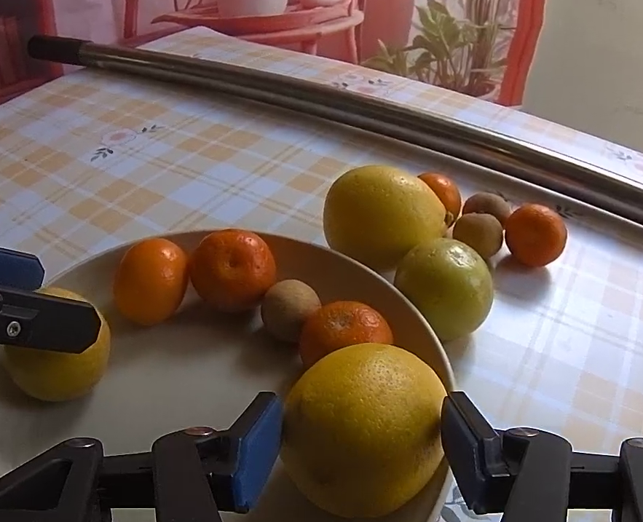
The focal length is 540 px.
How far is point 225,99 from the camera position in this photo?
1.552 feet

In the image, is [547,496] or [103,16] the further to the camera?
[103,16]

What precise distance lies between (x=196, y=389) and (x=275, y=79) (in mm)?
304

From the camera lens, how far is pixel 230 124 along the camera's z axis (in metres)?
0.432

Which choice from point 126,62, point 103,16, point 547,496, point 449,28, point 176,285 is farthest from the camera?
point 449,28

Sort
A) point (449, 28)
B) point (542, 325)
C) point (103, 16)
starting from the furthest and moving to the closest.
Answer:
1. point (449, 28)
2. point (103, 16)
3. point (542, 325)

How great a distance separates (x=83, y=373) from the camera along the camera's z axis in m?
0.197

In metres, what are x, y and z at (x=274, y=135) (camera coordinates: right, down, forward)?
(-0.038, -0.097, 0.417)

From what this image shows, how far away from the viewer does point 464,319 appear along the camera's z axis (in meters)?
0.235

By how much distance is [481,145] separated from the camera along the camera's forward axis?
14.66 inches

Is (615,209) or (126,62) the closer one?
(615,209)

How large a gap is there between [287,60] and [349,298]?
40.4 cm

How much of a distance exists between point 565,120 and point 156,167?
4.154 ft

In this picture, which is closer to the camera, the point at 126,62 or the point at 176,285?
the point at 176,285

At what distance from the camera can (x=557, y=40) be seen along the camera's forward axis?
1.224 metres

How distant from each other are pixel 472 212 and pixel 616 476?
9.36 inches

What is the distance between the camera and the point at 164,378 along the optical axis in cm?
22.6

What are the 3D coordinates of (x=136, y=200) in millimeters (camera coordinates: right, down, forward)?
(-121, -40, 342)

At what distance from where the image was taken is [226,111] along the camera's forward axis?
1.492 ft

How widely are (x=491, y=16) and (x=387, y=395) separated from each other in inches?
44.37

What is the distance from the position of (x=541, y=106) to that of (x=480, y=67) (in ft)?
1.100

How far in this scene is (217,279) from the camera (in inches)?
9.36

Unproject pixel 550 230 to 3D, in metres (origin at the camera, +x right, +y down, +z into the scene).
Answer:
(0.125, -0.018, 0.280)
